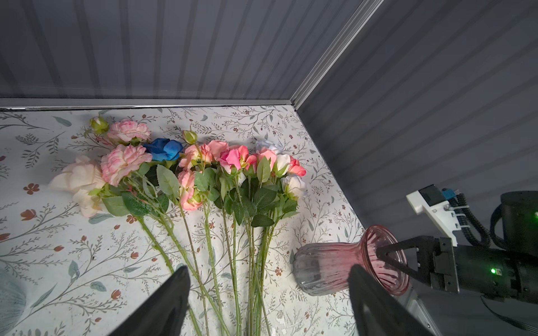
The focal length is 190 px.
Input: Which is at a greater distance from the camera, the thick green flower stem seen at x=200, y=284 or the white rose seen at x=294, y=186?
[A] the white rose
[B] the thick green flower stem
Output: [A]
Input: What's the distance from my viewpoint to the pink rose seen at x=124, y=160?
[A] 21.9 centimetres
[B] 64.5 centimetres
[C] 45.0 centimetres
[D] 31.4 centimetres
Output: [D]
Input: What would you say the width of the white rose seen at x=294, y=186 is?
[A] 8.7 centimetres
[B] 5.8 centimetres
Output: [B]
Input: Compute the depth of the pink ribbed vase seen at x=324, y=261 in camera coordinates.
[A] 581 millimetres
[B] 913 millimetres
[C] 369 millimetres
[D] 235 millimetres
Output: [C]
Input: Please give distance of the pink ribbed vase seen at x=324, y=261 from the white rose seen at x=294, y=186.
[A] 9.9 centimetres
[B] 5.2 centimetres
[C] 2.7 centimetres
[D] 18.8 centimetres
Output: [D]
